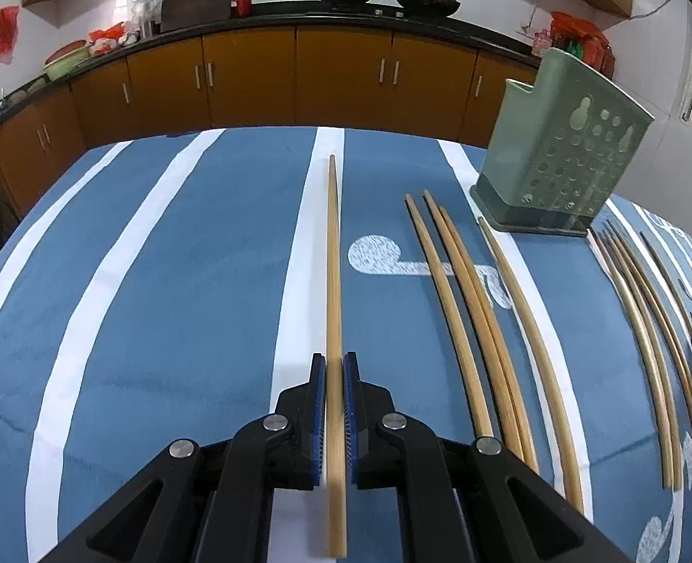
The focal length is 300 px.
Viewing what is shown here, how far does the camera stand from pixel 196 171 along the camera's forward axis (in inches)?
8.96

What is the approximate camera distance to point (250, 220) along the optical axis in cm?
18.9

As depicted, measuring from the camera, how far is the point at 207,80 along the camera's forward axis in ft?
3.145

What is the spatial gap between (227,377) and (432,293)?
4.44 inches

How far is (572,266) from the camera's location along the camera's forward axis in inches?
7.64

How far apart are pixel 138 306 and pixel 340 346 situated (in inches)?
4.39

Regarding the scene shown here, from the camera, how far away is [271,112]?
1.125m

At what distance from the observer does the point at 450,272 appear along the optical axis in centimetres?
17.4

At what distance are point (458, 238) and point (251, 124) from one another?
4.147ft

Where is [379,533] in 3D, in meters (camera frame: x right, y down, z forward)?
(0.013, 0.093, 0.084)

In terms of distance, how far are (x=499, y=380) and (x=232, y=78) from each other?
4.351 feet

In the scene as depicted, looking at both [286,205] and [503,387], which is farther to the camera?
[286,205]

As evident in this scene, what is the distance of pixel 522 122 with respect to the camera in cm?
15.7

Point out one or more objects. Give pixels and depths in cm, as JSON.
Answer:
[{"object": "long wooden chopstick", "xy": [333, 272], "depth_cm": 16.0}]

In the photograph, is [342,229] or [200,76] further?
[200,76]

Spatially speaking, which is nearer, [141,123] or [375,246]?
[375,246]

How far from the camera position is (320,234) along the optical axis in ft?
0.609

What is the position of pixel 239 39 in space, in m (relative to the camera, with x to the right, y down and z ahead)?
(-0.399, -0.938, 0.849)
